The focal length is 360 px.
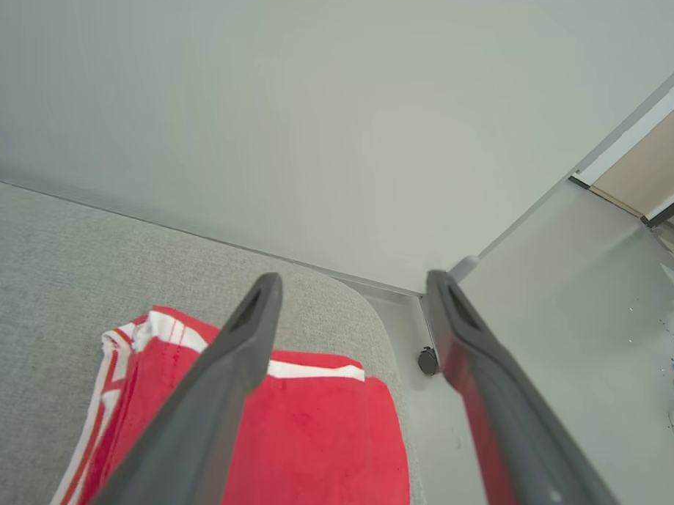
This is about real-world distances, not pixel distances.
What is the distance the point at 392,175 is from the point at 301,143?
171 mm

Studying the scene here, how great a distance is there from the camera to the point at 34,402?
18.8cm

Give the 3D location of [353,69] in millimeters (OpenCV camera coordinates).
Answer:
(22, -255, 505)

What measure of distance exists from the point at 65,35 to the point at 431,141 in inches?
20.87

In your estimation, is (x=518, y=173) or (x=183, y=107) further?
(x=518, y=173)

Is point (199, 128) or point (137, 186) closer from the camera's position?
point (199, 128)

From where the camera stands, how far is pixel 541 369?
1.18 m

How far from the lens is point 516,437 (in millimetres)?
63

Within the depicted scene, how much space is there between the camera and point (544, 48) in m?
0.50

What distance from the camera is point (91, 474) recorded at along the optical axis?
16.3 cm

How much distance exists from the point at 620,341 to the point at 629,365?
0.448ft

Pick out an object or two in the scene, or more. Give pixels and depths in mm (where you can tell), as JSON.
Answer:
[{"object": "garment", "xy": [310, 445], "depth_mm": 228}, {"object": "small dark caster", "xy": [430, 360]}]

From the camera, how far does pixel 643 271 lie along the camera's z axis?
2.38 m

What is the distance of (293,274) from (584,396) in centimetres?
133.0

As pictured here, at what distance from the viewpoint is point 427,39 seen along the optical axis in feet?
1.59

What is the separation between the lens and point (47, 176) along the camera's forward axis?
58.6cm

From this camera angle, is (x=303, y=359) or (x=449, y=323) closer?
(x=449, y=323)

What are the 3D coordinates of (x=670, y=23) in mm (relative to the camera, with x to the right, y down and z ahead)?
(473, -325, 485)
